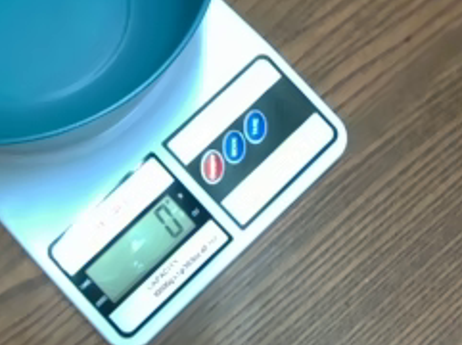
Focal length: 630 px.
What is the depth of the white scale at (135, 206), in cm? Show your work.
Actual size ≈ 15.2 cm
Opposite edges: (29, 254), (267, 43)
Size in pixels = √((267 − 29)² + (254 − 43)²) = 318 px
Distance = focal length × actual size ÷ size in pixels = 630 × 15.2 ÷ 318 = 30.1 cm
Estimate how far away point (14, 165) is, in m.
0.29
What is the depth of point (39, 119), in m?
0.27
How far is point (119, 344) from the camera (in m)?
0.28
